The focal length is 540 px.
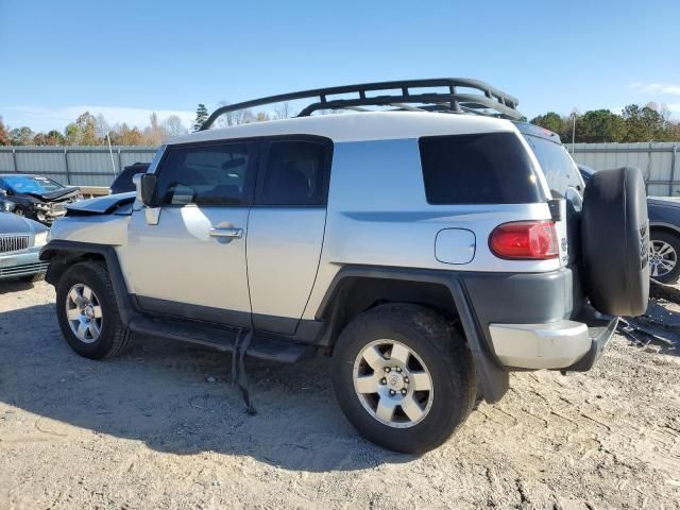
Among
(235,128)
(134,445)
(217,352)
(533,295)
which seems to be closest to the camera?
(533,295)

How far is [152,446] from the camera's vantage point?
10.9ft

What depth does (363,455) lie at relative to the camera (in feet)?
10.5

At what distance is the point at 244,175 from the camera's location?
3.83 meters

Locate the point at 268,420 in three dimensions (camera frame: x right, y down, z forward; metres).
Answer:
(-0.49, 1.13, 3.67)

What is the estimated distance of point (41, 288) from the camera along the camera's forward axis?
7809 mm

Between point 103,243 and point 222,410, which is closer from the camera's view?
point 222,410

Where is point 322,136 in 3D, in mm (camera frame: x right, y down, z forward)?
(-114, -769, 3494)

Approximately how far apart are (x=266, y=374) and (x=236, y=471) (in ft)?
4.59

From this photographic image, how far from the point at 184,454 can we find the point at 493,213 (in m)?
2.29

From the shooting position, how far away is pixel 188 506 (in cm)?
275

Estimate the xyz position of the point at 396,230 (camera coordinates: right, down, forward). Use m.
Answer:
(0.32, -0.14, 3.06)

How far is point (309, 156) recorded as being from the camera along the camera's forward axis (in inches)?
140

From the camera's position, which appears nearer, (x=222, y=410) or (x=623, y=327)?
(x=222, y=410)

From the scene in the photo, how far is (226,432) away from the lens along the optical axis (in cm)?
350

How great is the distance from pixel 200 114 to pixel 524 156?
159ft

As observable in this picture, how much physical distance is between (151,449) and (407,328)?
1736 mm

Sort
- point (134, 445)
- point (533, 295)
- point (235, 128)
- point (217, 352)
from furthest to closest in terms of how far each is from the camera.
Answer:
point (217, 352), point (235, 128), point (134, 445), point (533, 295)

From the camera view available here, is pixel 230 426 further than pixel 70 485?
Yes

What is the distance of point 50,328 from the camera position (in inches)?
228

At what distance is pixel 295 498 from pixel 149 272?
90.1 inches

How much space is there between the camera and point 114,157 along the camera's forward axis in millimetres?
27266

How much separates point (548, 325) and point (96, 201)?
3.99 meters
